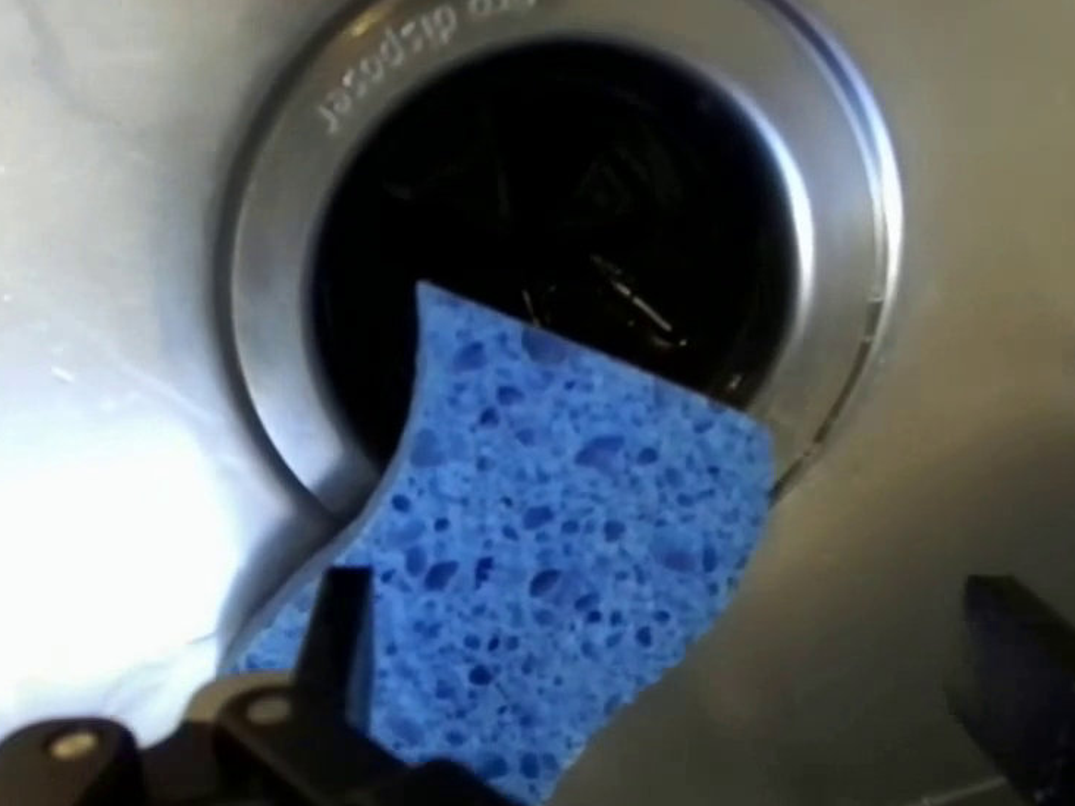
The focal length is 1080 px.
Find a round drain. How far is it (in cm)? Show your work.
Position in the image: (558, 188)
Edge pixels: (313, 277), (786, 202)
Apparent size = √((786 − 313)² + (277 − 202)²) = 479 px
Physical size ≈ 8.5 cm
Depth = focal length × physical size ÷ apparent size = 1080 × 8.5 ÷ 479 = 19.2 cm
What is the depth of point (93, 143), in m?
0.168
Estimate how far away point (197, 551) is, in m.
0.203
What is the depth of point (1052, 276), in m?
0.195
